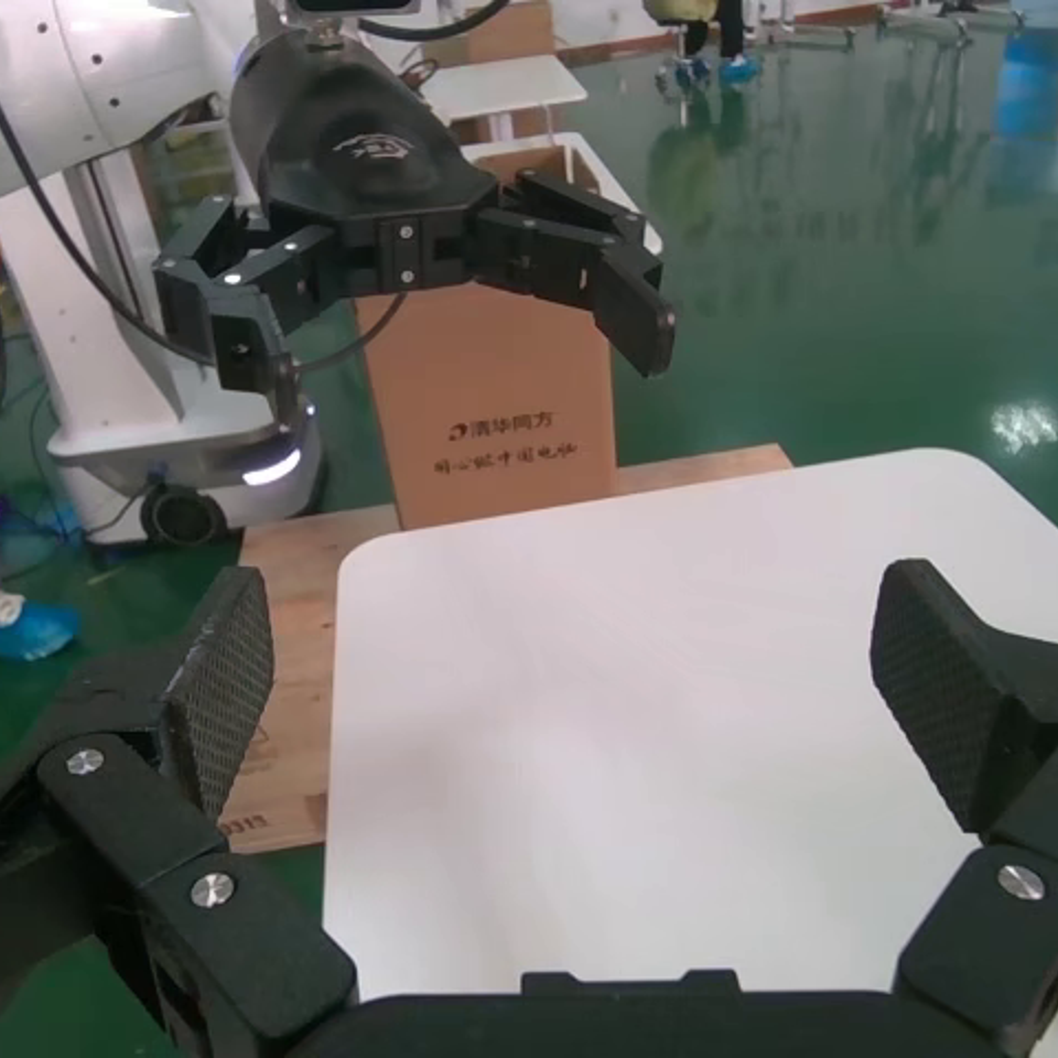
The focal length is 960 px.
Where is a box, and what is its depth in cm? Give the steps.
Pixel: (490, 362)
Edge pixels: (380, 416), (608, 379)
Size in the image = √((608 - 380)² + (416 - 379)²) = 231 px
Real size ≈ 35.3 cm
Depth = focal length · real size / size in the image = 960 · 35.3 / 231 = 146.7 cm
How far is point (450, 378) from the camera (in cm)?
143.3
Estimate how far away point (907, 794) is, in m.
0.55
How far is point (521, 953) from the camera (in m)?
0.48
